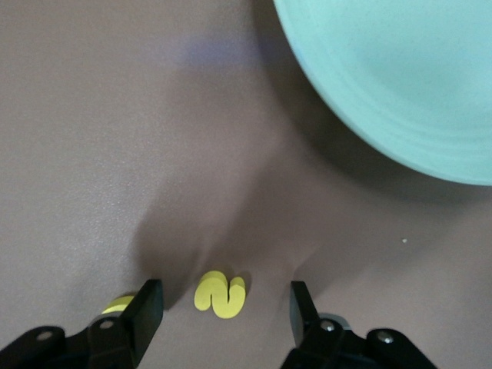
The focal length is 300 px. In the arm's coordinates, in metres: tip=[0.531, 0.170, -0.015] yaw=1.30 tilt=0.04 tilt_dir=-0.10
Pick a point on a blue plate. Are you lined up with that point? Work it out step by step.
Blue plate: at (402, 68)
Where the gripper would land: (228, 293)
Offset right in the image ~ 0.081 m
Offset up in the image ~ 0.115 m
Image right, in the arm's axes = (cos(yaw), sin(yaw)) = (cos(1.30), sin(1.30)) = (0.267, 0.964)
Image up, in the arm's axes = (-sin(yaw), cos(yaw)) = (-0.964, 0.267)
Move = offset right * image right + offset up * image up = 0.081 * (0.267, 0.964) + 0.115 * (-0.964, 0.267) = (-0.089, 0.109) m
Goal = tip + move = (0.531, 0.170) + (-0.089, 0.109) = (0.442, 0.279) m
Distance to move = sqrt((-0.089)**2 + 0.109**2) = 0.141 m
Lined up (within 0.02 m)? 0.141 >= 0.02, so no
